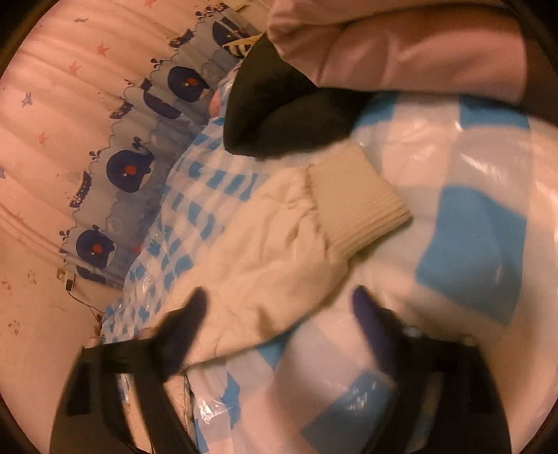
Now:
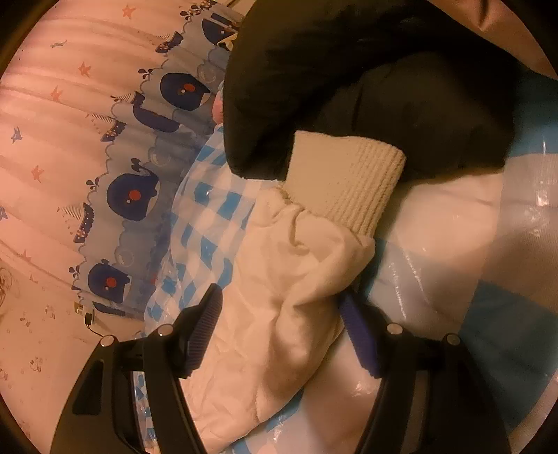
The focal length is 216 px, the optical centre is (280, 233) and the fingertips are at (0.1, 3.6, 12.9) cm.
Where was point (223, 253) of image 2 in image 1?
[207, 211]
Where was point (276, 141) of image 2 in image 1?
[253, 132]
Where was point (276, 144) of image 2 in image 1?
[253, 134]
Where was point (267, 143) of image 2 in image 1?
[249, 134]
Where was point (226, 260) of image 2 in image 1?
[210, 216]
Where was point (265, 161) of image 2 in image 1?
[245, 145]
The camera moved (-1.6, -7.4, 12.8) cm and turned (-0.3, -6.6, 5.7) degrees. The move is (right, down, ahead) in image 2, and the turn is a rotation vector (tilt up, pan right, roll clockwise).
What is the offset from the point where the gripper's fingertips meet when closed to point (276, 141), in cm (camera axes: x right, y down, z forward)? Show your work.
Same point in image 1: (253, 132)
Lens distortion: small
With the camera's turn undone = (253, 132) rotated by (0.3, 6.6, -5.7) degrees = (268, 134)
Disparity in x = 268 - 276 = -8 px, too small to triangulate
Depth by eye ≈ 17.0 cm
Right of the camera ≈ -0.4 cm
Down from the camera ≈ -7.7 cm
Offset = (right, down, depth) - fingertips = (-0.4, -7.7, 17.0) - (0.1, 3.6, 12.9) = (-0.5, -11.3, 4.1) cm
Would the fingertips close on that exact spot? no
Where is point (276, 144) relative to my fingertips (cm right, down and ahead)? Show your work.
Same point in image 1: (253, 134)
Lens distortion: too large to triangulate
Depth by eye ≈ 17.3 cm
Right of the camera ≈ -0.4 cm
Down from the camera ≈ -7.6 cm
Offset = (right, down, depth) - fingertips = (-0.4, -7.6, 17.3) - (0.1, 3.6, 12.9) = (-0.5, -11.2, 4.4) cm
Would the fingertips close on that exact spot? no
